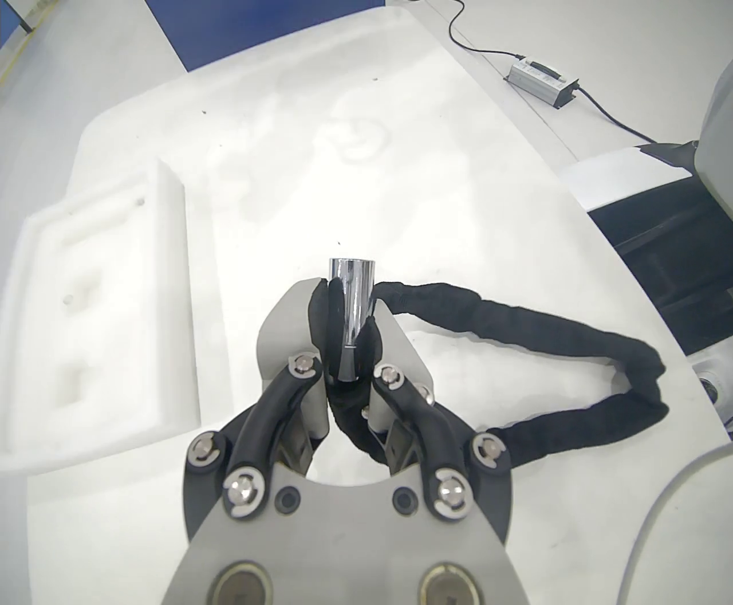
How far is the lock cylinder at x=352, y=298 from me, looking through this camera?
10.9 cm
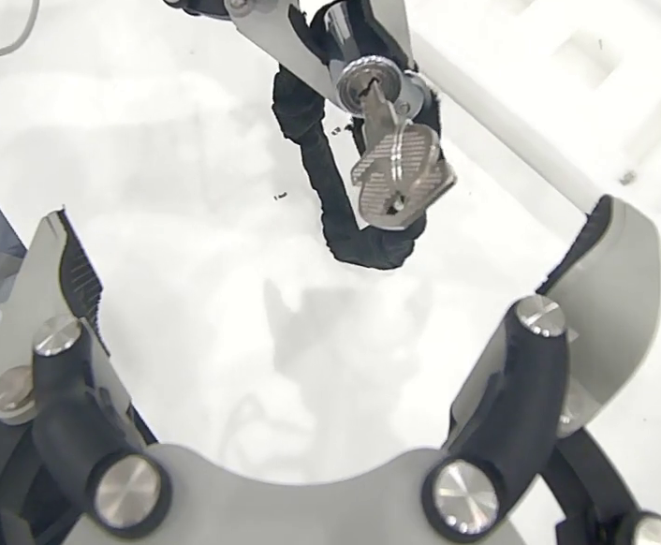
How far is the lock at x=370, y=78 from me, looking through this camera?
13.0 cm
